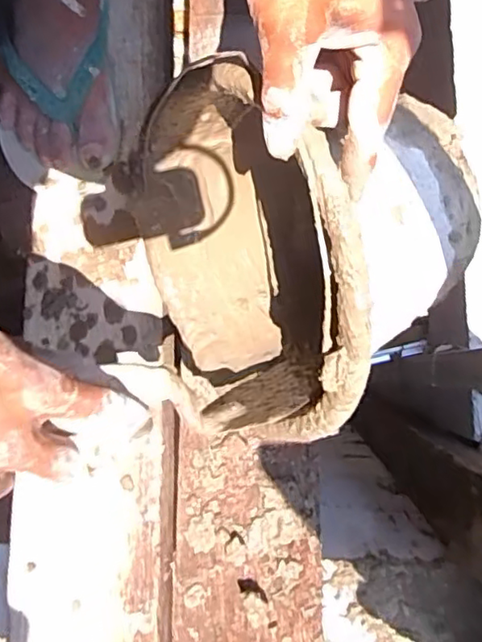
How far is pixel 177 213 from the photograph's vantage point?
476 millimetres

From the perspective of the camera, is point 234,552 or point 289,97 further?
point 234,552

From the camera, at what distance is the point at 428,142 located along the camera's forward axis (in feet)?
1.256

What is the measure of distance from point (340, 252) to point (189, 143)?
0.622 feet

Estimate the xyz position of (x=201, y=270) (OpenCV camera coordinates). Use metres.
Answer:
(-0.032, -0.045, 0.503)

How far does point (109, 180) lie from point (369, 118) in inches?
12.85

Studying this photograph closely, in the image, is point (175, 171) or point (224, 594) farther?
point (224, 594)

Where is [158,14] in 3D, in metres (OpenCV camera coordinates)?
(-0.082, -0.302, 0.559)

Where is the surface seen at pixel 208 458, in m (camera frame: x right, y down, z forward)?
(-0.025, 0.109, 0.525)

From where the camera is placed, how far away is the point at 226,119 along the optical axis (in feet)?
1.382

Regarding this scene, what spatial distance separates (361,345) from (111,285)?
0.941 ft

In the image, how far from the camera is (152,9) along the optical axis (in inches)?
21.76

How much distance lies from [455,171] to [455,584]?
367mm

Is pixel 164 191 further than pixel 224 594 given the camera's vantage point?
No

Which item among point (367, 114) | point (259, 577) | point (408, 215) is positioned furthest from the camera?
point (259, 577)

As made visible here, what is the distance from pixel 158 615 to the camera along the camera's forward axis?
51.7 cm

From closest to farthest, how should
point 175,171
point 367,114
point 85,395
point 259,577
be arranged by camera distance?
point 367,114 < point 85,395 < point 175,171 < point 259,577

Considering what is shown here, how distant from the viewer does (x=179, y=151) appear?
1.428ft

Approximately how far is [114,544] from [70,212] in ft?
0.902

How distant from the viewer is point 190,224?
0.486 m

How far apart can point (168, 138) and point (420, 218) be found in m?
0.185

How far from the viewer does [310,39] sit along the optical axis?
25.1cm

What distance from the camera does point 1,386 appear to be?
28.1cm
